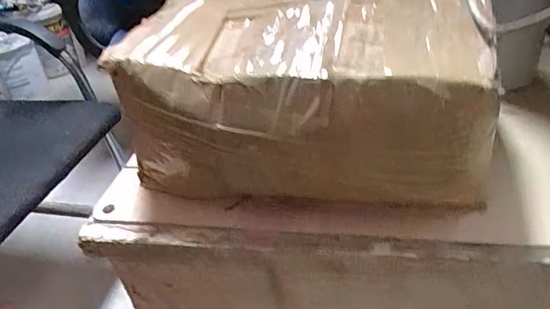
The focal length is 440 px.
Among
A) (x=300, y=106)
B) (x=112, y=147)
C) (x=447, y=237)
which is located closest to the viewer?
(x=300, y=106)

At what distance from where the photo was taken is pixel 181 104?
25.7 cm

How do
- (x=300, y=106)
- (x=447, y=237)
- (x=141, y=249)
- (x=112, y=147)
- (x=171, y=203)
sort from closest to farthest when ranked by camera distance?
1. (x=300, y=106)
2. (x=447, y=237)
3. (x=141, y=249)
4. (x=171, y=203)
5. (x=112, y=147)

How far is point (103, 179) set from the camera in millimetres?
1576

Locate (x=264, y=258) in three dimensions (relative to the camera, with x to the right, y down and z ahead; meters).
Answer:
(-0.006, 0.065, 0.280)

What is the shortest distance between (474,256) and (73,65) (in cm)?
108.8

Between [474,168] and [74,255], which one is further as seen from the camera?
[74,255]

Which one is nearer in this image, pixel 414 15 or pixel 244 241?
pixel 414 15

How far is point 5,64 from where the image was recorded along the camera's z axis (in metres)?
1.95

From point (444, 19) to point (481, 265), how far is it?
0.470ft

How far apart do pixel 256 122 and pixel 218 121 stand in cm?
2.3

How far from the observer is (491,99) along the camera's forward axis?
21.6 cm

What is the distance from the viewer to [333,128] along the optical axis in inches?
9.25

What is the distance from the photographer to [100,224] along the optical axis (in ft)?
1.00

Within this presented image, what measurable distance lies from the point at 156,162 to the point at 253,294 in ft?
0.36

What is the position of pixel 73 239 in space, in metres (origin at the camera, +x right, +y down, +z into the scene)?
(-0.614, 0.259, 1.412)

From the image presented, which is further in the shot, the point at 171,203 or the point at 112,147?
the point at 112,147

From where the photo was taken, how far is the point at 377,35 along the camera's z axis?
0.784 feet

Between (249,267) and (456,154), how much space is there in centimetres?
14.5

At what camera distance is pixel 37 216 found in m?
1.42

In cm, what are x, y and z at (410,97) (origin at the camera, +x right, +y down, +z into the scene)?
(6.8, -2.9, 21.9)

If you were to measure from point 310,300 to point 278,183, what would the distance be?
0.09 metres

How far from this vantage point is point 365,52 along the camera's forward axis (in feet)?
0.77
